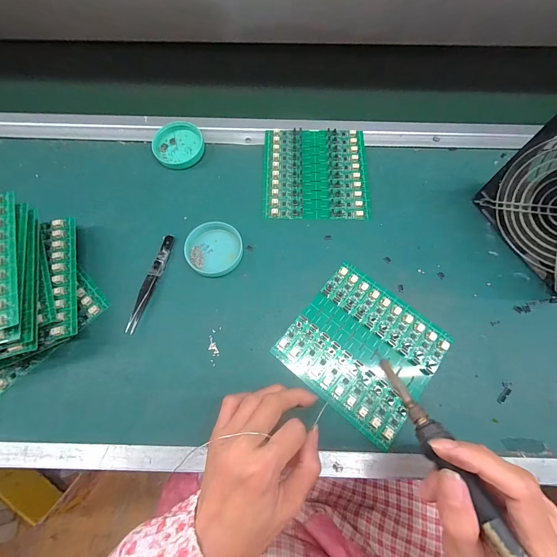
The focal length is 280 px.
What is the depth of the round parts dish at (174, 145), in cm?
38.2
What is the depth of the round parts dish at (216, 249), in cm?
32.6
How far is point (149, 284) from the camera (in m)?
0.305
